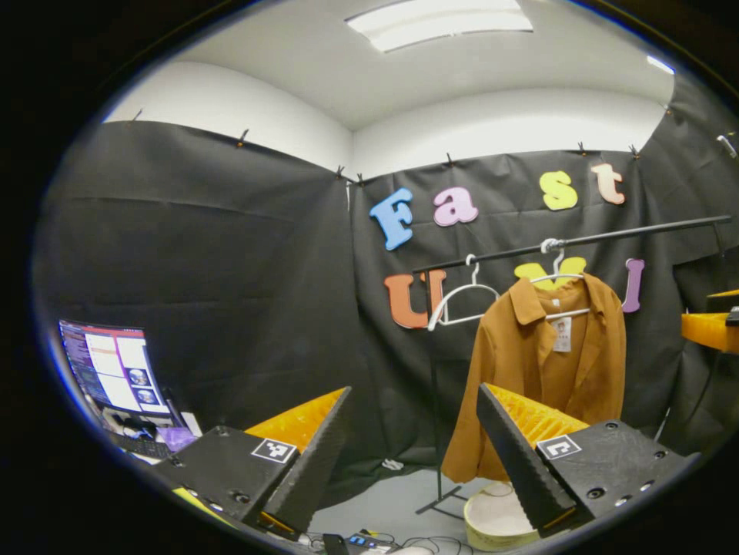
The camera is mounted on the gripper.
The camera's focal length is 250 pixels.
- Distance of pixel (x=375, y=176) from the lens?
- 1.314 m
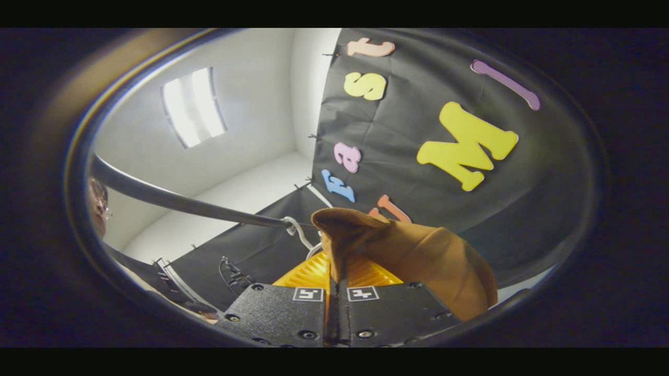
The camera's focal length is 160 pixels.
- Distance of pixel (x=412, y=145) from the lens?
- 0.526 m
